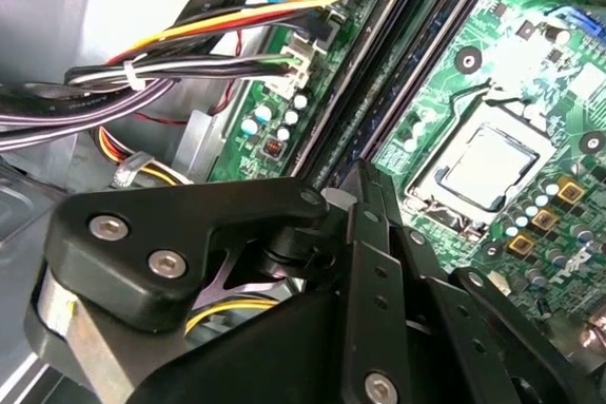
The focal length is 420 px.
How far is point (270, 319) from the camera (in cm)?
7.8
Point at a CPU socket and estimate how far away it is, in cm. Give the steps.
Location: (488, 158)
Edge pixels: (437, 219), (521, 117)
Apparent size = √((521 − 437)² + (219 − 117)²) = 132 px
Real size ≈ 6.6 cm
Distance = focal length × real size / apparent size = 420 × 6.6 / 132 = 21.0 cm
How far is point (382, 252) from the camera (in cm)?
10.4
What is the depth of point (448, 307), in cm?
9.5
